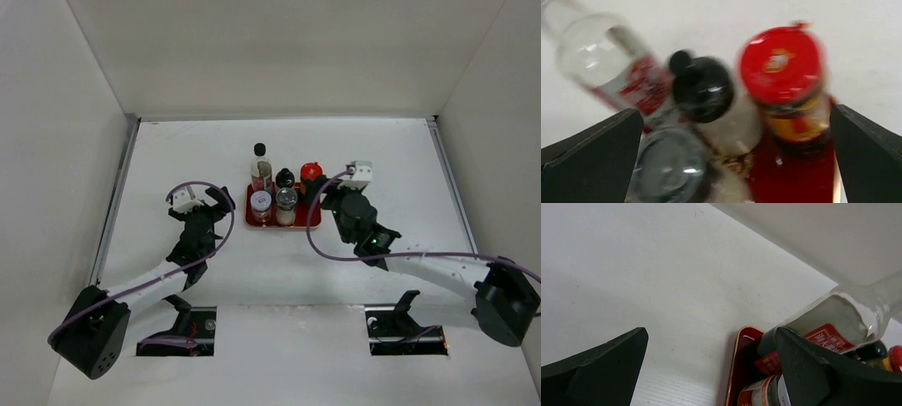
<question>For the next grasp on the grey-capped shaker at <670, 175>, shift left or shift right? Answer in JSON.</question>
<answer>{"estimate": "left"}</answer>
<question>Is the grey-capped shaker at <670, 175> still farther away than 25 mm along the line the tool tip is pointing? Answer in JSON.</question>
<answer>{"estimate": false}</answer>
